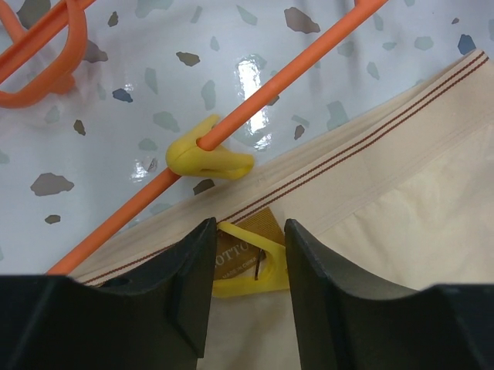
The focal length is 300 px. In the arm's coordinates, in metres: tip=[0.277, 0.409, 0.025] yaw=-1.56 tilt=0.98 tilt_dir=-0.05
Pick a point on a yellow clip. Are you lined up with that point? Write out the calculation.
Yellow clip: at (187, 159)
Going straight down, the gripper lands at: (249, 226)
Gap right in the picture ≈ -0.026 m
Gap up in the picture ≈ 0.024 m
Picture right, in the arm's axes = (cos(yaw), sin(yaw)) = (cos(-1.56), sin(-1.56)) = (0.011, -1.000)
Picture up, in the arm's axes = (-sin(yaw), cos(yaw)) = (1.000, 0.011)
Move = gap right × picture right + gap up × picture up = -0.026 × (0.011, -1.000) + 0.024 × (1.000, 0.011) = (0.024, 0.026) m
Target = tip + move = (0.277, 0.409) + (0.024, 0.026) = (0.301, 0.435) m
Length of the move = √(0.024² + 0.026²) = 0.035 m
Lined up (within 0.02 m)? 0.035 ≥ 0.02, so no
